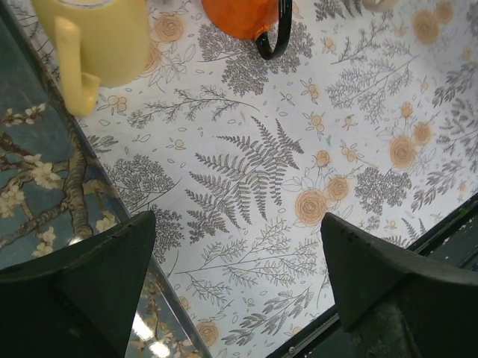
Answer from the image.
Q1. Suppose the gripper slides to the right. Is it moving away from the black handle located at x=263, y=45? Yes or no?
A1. no

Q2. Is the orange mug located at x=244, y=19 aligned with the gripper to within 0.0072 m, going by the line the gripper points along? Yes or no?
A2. no

